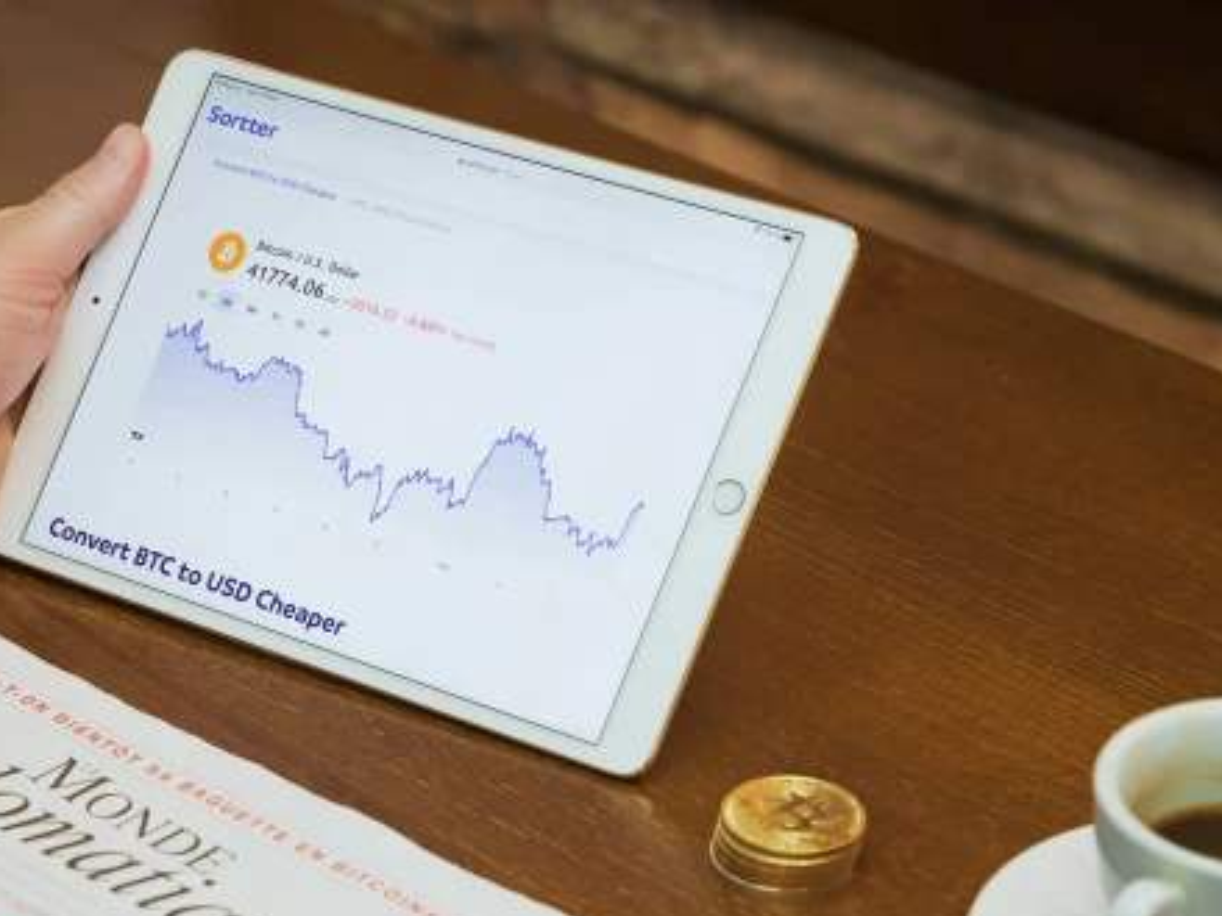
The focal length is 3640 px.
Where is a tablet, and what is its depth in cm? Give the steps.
Position in the image: (418, 405)
Opposite edges: (59, 346), (769, 455)
Apparent span = √((769 - 59)² + (455 - 346)²) = 718 px
Physical span ≈ 24.0 cm
Distance from the camera = focal length · physical span / apparent span = 3640 · 24.0 / 718 = 121.7 cm
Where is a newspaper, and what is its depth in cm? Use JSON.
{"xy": [146, 909], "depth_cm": 109.8}
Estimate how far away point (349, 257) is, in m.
1.241
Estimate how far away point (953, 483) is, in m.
1.310
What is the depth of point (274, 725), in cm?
120.0
